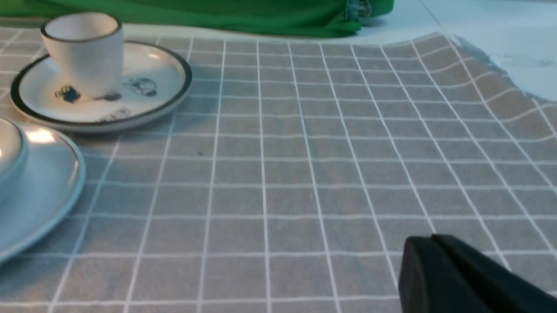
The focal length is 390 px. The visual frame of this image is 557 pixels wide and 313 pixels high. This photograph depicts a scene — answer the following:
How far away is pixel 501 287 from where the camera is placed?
0.089 meters

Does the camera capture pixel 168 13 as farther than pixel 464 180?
Yes

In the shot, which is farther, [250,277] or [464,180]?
[464,180]

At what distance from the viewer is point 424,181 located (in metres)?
0.389

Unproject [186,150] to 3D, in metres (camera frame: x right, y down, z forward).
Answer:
(-0.100, -0.014, 0.397)

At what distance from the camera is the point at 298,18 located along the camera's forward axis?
2.025 feet

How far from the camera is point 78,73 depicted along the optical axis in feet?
1.347

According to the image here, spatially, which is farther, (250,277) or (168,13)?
(168,13)

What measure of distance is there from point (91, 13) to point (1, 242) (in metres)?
0.261

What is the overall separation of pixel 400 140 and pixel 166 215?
0.854 ft

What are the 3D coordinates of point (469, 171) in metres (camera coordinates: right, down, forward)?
(0.187, 0.008, 0.406)

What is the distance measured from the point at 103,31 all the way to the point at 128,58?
0.275 ft

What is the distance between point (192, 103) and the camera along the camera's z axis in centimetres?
46.1

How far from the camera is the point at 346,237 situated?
328mm

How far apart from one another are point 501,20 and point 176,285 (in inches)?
29.79

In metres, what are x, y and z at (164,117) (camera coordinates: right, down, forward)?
(-0.134, -0.051, 0.435)

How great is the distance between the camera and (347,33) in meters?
0.635

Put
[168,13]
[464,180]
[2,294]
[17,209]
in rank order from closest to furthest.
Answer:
[2,294]
[17,209]
[464,180]
[168,13]

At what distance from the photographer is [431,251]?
104 mm

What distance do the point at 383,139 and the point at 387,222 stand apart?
0.123 m

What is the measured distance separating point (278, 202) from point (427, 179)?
0.152 metres

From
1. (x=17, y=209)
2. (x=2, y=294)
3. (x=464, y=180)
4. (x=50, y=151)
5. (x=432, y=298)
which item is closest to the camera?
(x=432, y=298)

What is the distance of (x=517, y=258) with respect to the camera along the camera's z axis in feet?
1.068
